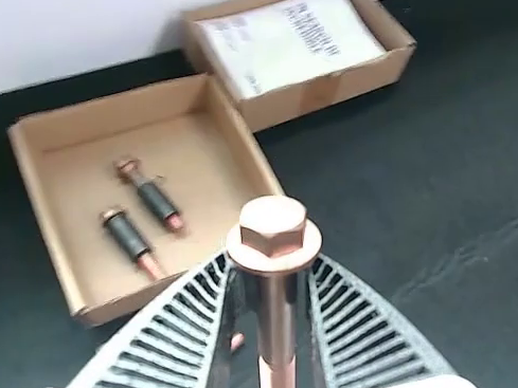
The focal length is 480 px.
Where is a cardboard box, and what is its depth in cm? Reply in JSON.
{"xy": [213, 189], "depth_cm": 39.2}
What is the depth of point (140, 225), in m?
0.361
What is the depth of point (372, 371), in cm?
8.8
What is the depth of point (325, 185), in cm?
41.9
